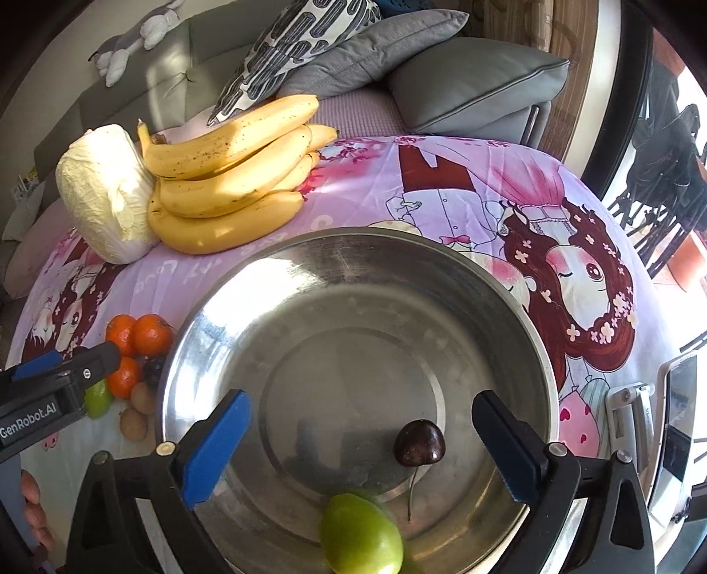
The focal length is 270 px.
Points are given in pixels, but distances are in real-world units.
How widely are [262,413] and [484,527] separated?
149mm

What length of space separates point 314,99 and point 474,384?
0.882 feet

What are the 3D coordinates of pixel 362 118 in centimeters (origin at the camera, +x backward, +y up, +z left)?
(-40.5, 29.1, -1.3)

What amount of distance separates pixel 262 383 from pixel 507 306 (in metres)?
0.16

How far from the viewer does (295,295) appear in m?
0.19

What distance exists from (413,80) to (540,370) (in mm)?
471

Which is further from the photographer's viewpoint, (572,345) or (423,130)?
(423,130)

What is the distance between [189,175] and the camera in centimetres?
20.8

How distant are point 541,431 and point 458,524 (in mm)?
69

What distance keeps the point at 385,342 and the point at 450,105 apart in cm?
36.9

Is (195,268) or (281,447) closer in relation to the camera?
(281,447)

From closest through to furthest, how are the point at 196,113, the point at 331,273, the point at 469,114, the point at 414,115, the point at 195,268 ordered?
1. the point at 331,273
2. the point at 195,268
3. the point at 469,114
4. the point at 414,115
5. the point at 196,113

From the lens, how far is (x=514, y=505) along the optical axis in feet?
0.28

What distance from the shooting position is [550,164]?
11.73 inches

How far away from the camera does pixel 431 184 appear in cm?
26.8

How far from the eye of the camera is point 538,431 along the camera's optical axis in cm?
10.6

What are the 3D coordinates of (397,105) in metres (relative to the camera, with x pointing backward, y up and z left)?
(-0.420, 0.339, -0.078)

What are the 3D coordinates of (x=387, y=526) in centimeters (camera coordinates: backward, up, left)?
(-9.4, -11.6, -1.6)

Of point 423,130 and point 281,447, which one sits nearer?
point 281,447

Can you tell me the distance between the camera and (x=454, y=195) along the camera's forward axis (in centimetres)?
25.6

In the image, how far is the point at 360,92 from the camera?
46.1cm

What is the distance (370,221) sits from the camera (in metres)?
0.24

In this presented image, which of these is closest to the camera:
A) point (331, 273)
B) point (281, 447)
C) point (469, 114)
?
point (281, 447)
